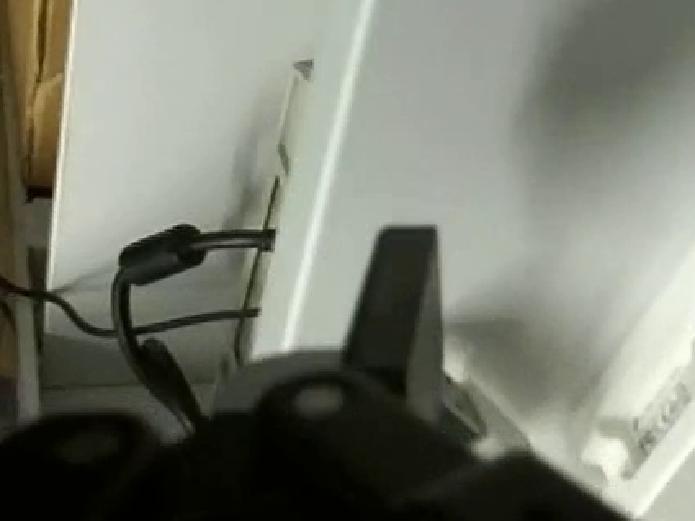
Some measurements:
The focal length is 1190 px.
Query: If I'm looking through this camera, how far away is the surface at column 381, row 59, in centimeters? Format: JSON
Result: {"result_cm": 16.2}
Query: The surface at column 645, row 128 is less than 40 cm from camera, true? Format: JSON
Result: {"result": true}
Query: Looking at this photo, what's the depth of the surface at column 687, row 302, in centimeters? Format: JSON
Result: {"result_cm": 18.8}
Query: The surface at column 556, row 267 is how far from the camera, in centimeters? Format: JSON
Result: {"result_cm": 18.8}
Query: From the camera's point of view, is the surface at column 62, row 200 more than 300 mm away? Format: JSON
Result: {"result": true}
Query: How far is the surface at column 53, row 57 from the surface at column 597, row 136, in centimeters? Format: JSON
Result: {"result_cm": 52.3}
